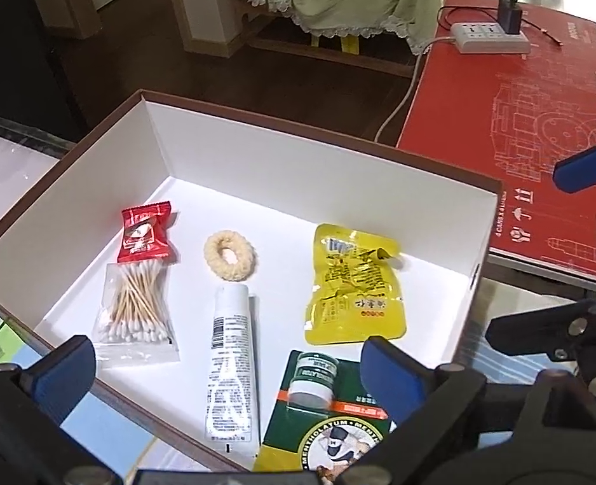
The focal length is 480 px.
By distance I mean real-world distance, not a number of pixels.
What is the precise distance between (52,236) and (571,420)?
40.6 centimetres

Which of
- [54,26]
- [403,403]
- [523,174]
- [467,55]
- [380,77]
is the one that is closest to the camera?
[403,403]

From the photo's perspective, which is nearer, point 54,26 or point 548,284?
point 548,284

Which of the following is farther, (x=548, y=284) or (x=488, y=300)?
(x=548, y=284)

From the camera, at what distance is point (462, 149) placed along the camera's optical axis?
0.645 meters

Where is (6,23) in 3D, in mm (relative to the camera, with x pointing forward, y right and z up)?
(812, -625, 483)

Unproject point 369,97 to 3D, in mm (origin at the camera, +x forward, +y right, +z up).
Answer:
(1854, 301, 581)

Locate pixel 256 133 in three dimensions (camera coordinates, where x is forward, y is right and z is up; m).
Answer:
(0.396, -0.034, 0.093)

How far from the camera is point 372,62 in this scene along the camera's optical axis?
1953 mm

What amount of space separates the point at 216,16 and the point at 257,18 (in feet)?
0.830

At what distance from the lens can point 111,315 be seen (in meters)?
0.371

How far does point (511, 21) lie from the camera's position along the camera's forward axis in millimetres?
775

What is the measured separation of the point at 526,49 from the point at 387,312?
0.709 m

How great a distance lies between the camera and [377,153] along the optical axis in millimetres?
351

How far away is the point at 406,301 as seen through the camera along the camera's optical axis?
1.297 ft

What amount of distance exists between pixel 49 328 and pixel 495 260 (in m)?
0.487

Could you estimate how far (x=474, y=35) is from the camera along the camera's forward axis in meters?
0.799

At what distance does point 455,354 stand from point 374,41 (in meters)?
2.033

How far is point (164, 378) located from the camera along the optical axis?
36.2 cm

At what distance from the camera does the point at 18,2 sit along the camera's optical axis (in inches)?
32.09

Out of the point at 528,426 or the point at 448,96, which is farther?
the point at 448,96

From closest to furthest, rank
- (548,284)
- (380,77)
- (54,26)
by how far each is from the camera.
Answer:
1. (548,284)
2. (380,77)
3. (54,26)

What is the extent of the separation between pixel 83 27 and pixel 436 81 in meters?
2.462
